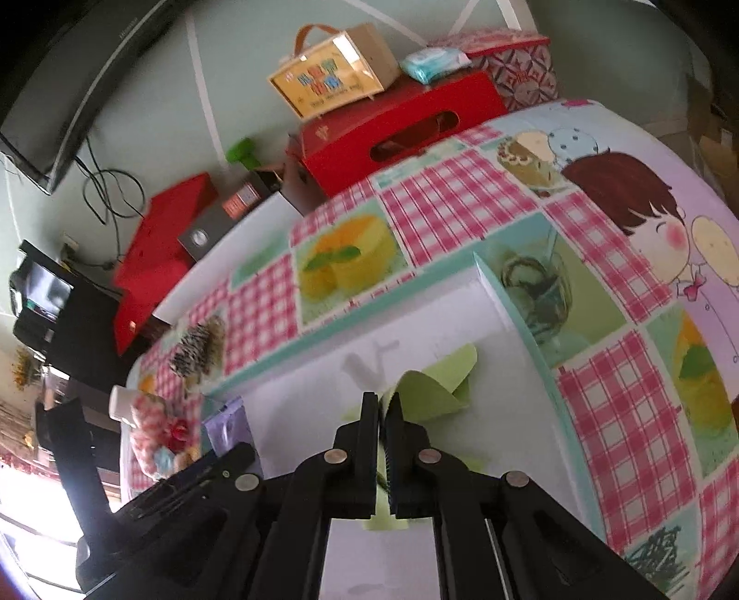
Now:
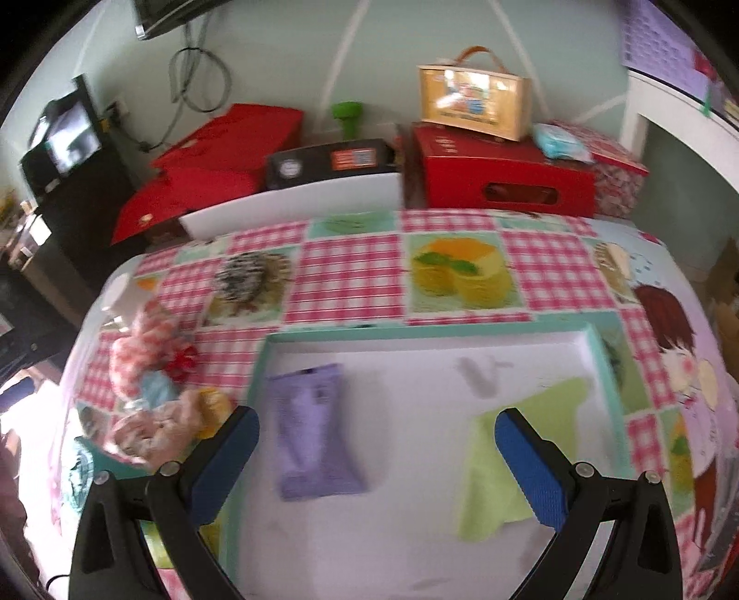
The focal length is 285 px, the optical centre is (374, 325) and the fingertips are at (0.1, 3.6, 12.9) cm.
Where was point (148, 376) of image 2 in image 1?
[158, 454]
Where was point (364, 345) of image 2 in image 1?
[266, 375]
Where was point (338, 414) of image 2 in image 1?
[253, 443]
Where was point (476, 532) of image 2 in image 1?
[390, 531]
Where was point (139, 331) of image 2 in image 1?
[139, 423]
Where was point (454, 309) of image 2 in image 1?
[337, 304]
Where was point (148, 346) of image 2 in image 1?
[149, 432]
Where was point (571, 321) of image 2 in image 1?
[456, 260]
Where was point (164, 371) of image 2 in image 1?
[165, 446]
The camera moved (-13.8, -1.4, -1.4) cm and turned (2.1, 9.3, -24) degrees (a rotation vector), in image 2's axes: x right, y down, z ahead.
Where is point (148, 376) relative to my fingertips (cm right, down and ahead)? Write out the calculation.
Match in image 1: (158, 454)
Lens distortion: too large to triangulate
Estimated depth ~ 22.3 cm
Right of the camera ~ -23.4 cm
Down from the camera ~ 5.3 cm
Offset = (right, down, depth) - fingertips = (-23.4, 5.3, 22.3) - (0.1, 3.6, 12.9) = (-23.5, 1.7, 9.4) cm
Between the fingers? no
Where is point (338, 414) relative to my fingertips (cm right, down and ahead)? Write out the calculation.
Match in image 1: (253, 443)
Lens distortion: too large to triangulate
Estimated depth ~ 20.1 cm
Right of the camera ~ -2.7 cm
Down from the camera ~ 6.6 cm
Offset = (right, down, depth) - fingertips = (-2.7, 6.6, 20.1) - (0.1, 3.6, 12.9) = (-2.8, 3.0, 7.2) cm
Between the fingers? no
